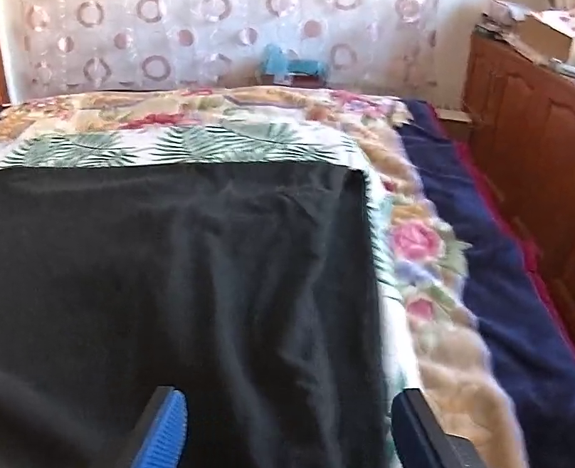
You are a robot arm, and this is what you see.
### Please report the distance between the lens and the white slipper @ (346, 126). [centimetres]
white slipper not visible

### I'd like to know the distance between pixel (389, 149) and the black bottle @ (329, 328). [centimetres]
no black bottle in this image

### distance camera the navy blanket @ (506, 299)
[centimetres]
65.5cm

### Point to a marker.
not found

